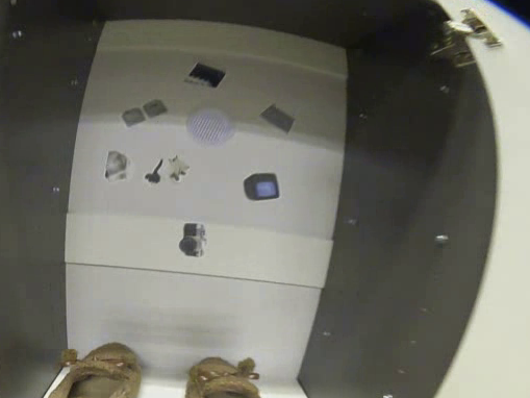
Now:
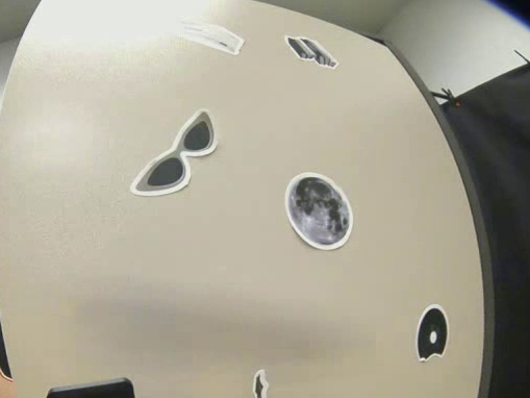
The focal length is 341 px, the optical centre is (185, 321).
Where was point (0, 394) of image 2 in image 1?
out of view
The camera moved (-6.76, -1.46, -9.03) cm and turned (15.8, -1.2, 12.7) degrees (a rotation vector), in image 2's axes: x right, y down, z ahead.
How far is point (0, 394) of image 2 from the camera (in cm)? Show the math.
In image 1: out of view, so can't triangulate
Depth by eye ≈ 71.6 cm
